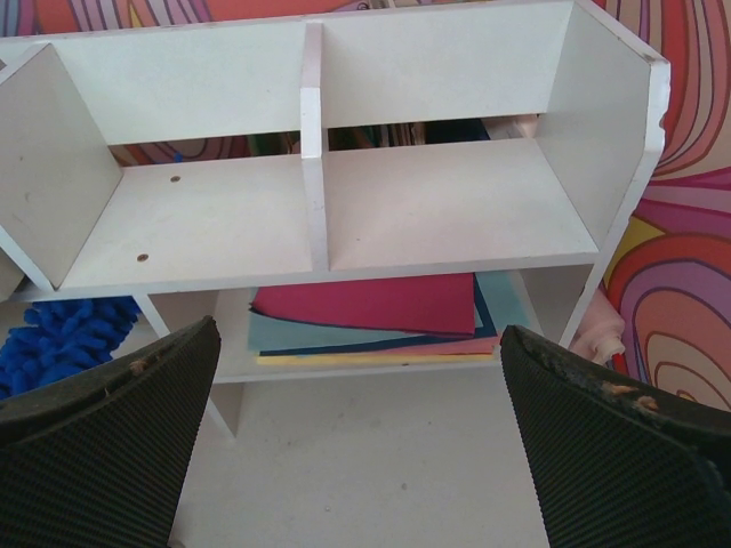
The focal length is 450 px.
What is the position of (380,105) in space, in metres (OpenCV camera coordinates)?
(0.013, -0.138, 0.359)

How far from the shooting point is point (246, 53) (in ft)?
1.059

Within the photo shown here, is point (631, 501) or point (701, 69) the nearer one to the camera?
point (631, 501)

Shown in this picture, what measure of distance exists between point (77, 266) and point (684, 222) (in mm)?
485

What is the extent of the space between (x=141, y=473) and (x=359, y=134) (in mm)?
544

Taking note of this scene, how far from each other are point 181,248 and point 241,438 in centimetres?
25.2

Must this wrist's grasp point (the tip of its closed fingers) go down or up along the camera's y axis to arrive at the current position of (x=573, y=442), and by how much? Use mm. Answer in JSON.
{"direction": "down", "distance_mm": 19}

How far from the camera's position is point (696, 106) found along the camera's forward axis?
1.159 ft

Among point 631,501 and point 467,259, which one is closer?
point 631,501

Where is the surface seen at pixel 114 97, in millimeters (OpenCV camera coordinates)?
(-191, -139, 343)

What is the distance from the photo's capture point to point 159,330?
341 mm

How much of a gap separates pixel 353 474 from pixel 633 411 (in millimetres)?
418

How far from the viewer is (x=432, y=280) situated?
43.0cm

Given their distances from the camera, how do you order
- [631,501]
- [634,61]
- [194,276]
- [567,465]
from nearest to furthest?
1. [631,501]
2. [567,465]
3. [634,61]
4. [194,276]

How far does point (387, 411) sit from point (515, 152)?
298 mm

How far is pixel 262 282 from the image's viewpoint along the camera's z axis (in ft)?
1.011

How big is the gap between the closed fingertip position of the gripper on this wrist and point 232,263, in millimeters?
189

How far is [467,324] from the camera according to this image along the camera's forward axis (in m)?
0.397

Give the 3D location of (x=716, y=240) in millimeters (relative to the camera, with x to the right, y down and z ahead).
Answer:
(282, -31, 359)

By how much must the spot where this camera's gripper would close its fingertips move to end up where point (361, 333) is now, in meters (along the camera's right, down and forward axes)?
(-0.001, 0.032, 0.256)

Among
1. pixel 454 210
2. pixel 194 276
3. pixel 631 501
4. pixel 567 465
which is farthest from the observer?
pixel 454 210

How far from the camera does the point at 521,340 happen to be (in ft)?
0.439

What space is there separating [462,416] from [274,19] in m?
0.412

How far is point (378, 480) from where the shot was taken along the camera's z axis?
451 mm

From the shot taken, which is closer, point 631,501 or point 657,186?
point 631,501

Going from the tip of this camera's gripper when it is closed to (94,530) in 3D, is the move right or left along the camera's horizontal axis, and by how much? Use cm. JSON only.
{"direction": "left", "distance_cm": 4.9}

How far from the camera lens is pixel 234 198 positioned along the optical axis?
361 mm
